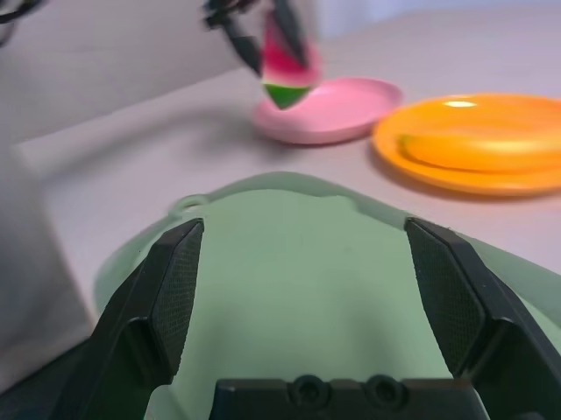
Query: between the pink plate at (x=337, y=108) and the spot at (x=172, y=249) which is further from camera
Result: the pink plate at (x=337, y=108)
Query: between the spot at (x=95, y=233) and the spot at (x=543, y=193) which is further from camera
Result: the spot at (x=95, y=233)
Query: between the spot at (x=281, y=367) and the spot at (x=220, y=213) which is further from camera
Result: the spot at (x=220, y=213)
Query: between the spot at (x=356, y=170) and the spot at (x=308, y=341) which is further from camera
Result: the spot at (x=356, y=170)
